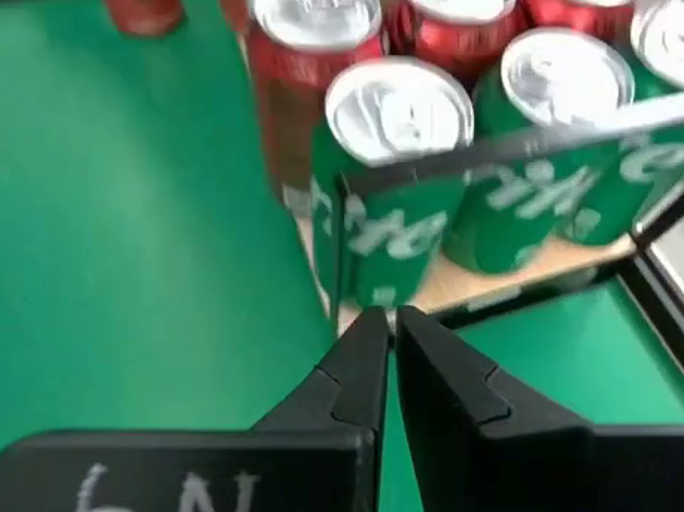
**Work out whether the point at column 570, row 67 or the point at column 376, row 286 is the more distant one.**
point at column 376, row 286

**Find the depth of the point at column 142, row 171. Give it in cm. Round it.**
36

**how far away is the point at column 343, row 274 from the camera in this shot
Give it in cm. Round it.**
20

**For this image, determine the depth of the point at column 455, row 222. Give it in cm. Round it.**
24

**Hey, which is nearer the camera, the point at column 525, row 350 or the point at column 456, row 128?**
point at column 456, row 128

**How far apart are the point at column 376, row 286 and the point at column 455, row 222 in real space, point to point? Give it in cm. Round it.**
6

